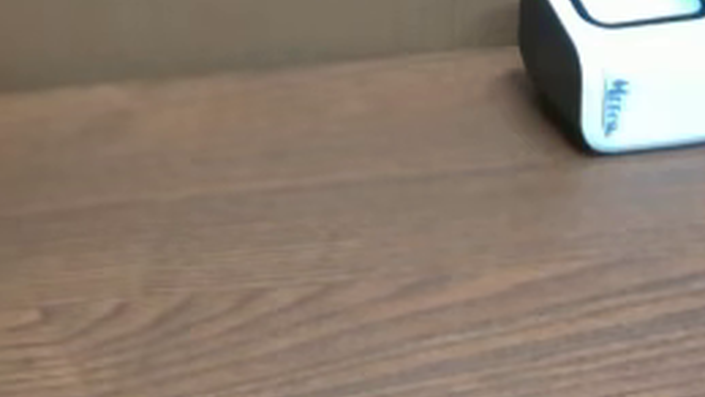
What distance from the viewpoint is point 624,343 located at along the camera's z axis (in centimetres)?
37.0

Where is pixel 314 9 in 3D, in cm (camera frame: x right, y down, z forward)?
(-2.8, -12.8, 60.4)

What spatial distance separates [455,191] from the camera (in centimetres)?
46.9

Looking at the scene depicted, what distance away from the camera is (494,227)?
0.44 metres

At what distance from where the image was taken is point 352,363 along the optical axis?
1.171 feet

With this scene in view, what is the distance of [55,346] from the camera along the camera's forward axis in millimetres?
360

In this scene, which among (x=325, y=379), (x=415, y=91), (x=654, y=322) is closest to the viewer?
(x=325, y=379)

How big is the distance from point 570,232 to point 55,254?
0.25 meters

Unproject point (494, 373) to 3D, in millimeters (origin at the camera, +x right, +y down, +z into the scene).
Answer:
(52, 67, 353)

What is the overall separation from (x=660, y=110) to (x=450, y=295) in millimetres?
175

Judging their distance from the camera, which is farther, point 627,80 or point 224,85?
point 224,85

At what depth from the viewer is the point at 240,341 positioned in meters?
0.37

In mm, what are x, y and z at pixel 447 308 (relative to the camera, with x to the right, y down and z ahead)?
(38, 46, 387)

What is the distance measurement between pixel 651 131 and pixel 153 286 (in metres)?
0.28

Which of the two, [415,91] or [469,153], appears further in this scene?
[415,91]

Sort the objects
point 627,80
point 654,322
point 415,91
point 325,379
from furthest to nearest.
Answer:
point 415,91 > point 627,80 > point 654,322 > point 325,379

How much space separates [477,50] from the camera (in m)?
0.63

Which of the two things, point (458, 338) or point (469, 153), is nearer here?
point (458, 338)

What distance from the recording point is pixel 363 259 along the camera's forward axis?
0.42 metres

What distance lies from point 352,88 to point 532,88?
110mm

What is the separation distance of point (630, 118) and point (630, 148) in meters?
0.02

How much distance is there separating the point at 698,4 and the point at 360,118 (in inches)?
7.42

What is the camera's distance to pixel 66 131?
1.749ft
